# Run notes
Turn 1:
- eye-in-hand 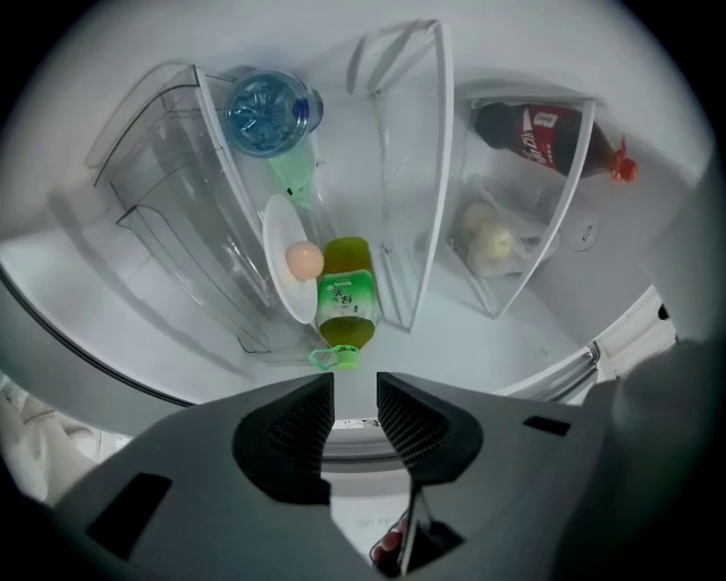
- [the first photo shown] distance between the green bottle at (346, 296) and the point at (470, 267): 344 mm
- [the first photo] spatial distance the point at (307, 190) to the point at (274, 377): 344 mm
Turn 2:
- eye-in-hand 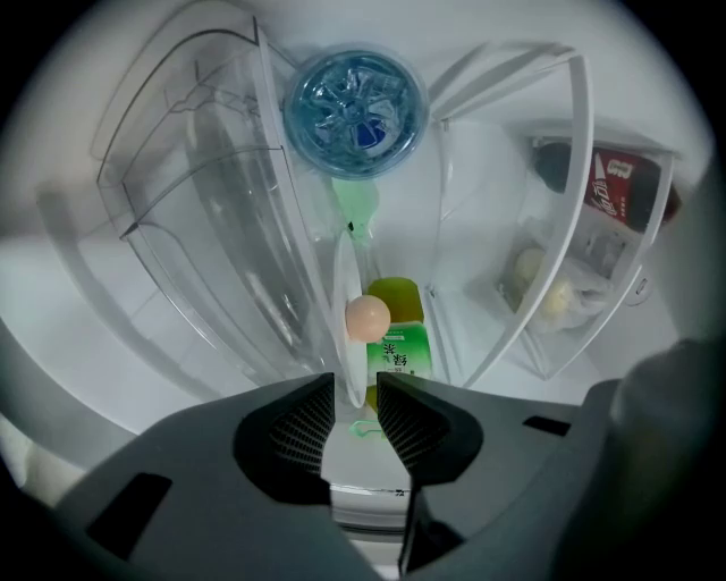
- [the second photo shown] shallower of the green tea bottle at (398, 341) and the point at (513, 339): the point at (513, 339)
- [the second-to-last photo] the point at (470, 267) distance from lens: 401 mm
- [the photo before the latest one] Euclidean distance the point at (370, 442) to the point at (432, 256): 288 mm
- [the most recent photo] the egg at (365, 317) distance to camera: 139 mm
